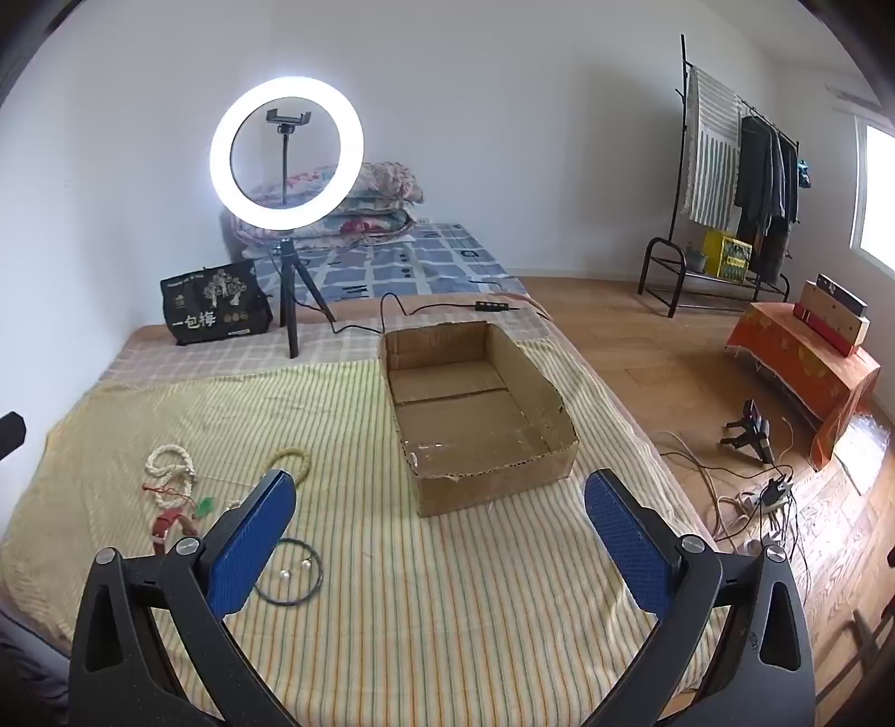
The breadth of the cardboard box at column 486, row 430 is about 189 mm.
